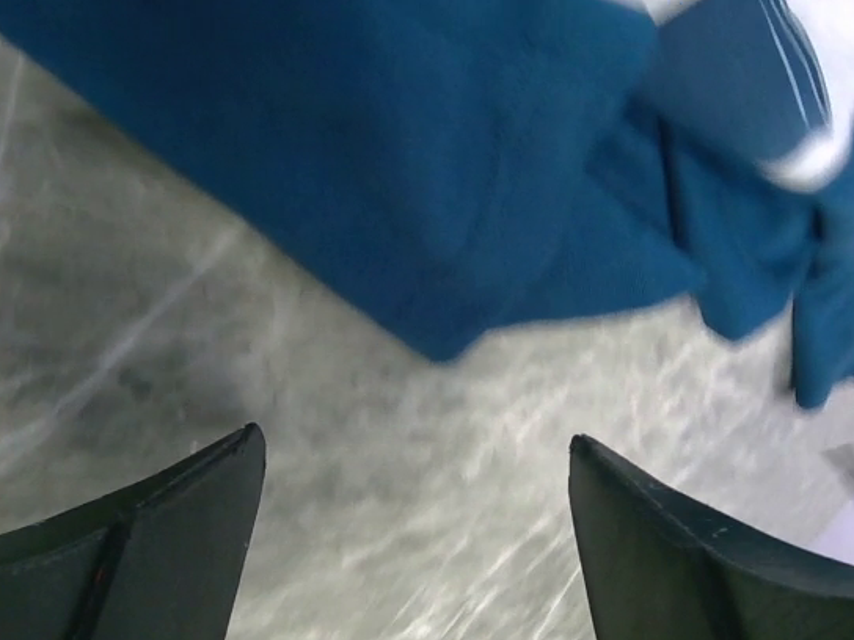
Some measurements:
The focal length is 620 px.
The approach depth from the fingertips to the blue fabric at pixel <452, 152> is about 2 centimeters.
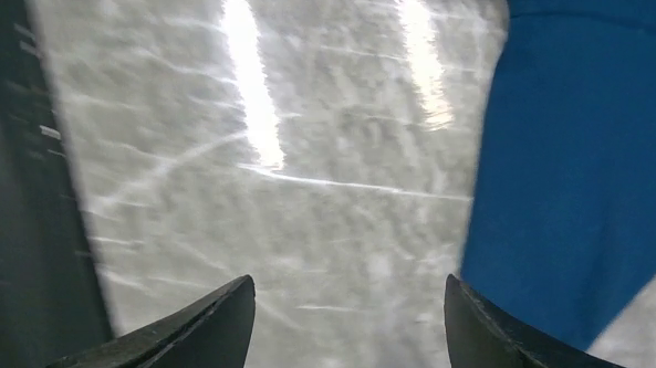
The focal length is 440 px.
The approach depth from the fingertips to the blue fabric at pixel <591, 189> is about 9 centimeters.
